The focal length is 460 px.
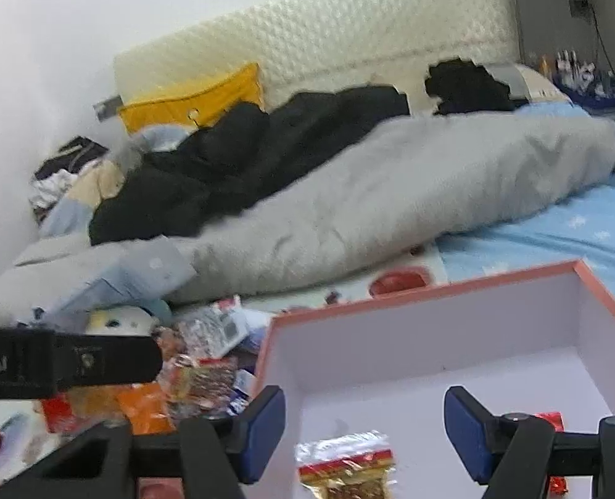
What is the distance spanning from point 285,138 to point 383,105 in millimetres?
233

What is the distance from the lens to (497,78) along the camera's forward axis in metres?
1.444

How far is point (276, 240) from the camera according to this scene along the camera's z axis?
2.463 ft

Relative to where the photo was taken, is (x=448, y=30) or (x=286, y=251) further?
(x=448, y=30)

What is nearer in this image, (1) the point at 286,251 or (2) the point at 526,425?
(2) the point at 526,425

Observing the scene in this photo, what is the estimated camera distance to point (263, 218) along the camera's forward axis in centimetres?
81.3

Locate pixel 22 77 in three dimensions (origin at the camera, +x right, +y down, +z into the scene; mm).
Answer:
(-1476, -895, 1890)

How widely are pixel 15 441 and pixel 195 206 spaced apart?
1.742 feet

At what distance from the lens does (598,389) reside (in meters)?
0.393

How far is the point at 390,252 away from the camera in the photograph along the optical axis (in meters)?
0.701

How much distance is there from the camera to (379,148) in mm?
891

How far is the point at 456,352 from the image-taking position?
18.87 inches

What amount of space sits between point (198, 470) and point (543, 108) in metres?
1.541

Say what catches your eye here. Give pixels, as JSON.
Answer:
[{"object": "red foil packet", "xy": [552, 421]}, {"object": "clear packet", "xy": [354, 476]}]

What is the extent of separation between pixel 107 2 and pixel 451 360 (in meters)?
2.225

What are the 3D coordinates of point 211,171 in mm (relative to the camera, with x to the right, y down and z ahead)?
(-205, -167, 955)

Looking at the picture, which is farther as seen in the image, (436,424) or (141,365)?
(436,424)

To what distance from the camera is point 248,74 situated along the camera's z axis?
1804 millimetres
